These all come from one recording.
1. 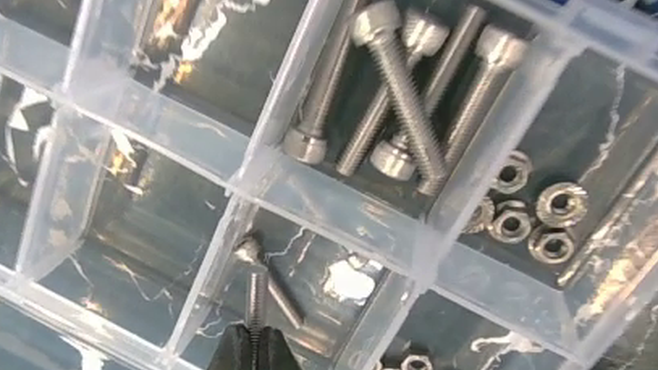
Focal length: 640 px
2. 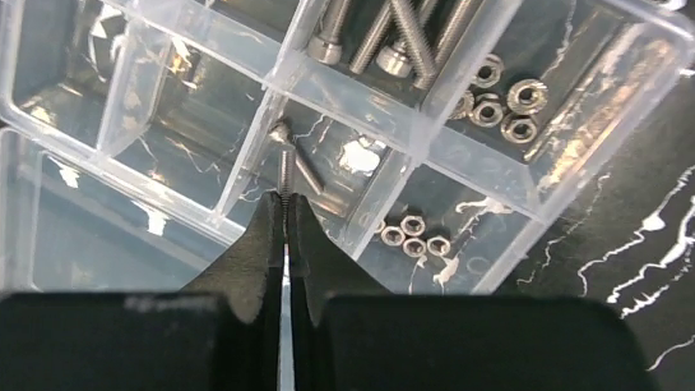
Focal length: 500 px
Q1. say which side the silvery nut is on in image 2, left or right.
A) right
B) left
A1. A

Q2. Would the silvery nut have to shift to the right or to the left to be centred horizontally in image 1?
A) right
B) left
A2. B

